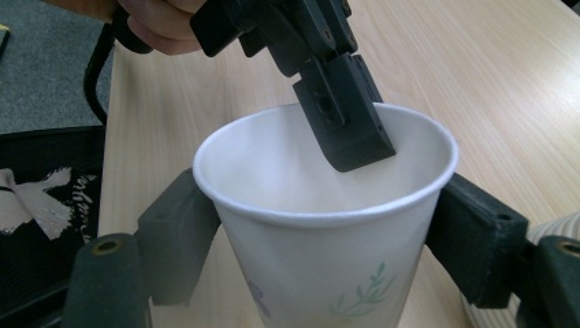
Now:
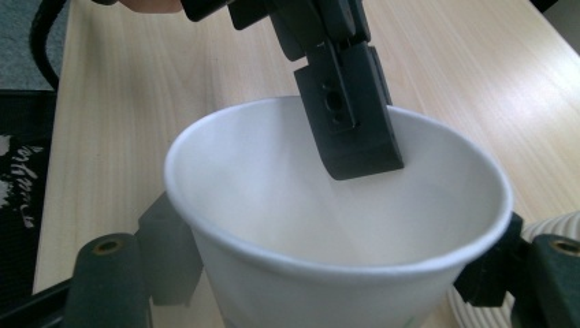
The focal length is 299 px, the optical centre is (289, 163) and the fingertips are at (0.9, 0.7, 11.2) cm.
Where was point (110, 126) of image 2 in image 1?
[147, 155]
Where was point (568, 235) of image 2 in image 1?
[576, 237]
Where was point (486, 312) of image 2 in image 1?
[497, 315]
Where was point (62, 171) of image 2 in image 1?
[111, 196]
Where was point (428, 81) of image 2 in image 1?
[440, 89]
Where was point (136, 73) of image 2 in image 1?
[167, 107]
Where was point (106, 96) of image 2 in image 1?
[143, 129]
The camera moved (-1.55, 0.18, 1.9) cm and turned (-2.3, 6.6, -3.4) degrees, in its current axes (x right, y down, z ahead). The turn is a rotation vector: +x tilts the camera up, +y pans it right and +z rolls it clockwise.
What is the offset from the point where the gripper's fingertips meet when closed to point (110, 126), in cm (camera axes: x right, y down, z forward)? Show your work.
Same point in image 1: (147, 155)
Lens distortion: small
Corrected for the turn = (147, 155) rotated by (2.3, -6.6, 3.4) degrees = (103, 132)
Disparity in x = 103 - 110 = -7 px, too small to triangulate
Estimated depth ~ 17.5 cm
Right of the camera = (x - centre x) * depth / focal length = (110 - 289) * 17.5 / 299 = -10.5 cm
Down from the camera = (y - centre y) * depth / focal length = (126 - 163) * 17.5 / 299 = -2.2 cm
Offset = (right, down, depth) - fingertips = (-10.5, -2.2, 17.5) - (0.9, 0.7, 11.2) = (-11.4, -2.9, 6.3) cm
Would closing now pinch that exact spot? no
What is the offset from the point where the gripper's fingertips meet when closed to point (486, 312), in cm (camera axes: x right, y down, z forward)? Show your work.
Same point in image 1: (497, 315)
Lens distortion: small
Corrected for the turn = (497, 315) rotated by (2.3, -6.6, 3.4) degrees = (438, 301)
Disparity in x = 438 - 486 = -48 px
Pixels from centre = 438 - 289 = 149 px
Depth = (focal length * move right - pixels from centre * move ahead) / disparity = (299 * (-1.55) - 149 * 1.9) / (-48) = (-463.45 - 283.1) / (-48) = -746.55 / (-48) = 15.6 cm
Right of the camera = (x - centre x) * depth / focal length = (486 - 289) * 15.6 / 299 = 10.3 cm
Down from the camera = (y - centre y) * depth / focal length = (312 - 163) * 15.6 / 299 = 7.8 cm
Offset = (right, down, depth) - fingertips = (10.3, 7.8, 15.6) - (0.9, 0.7, 11.2) = (9.4, 7.1, 4.4) cm
Would closing now pinch that exact spot? no
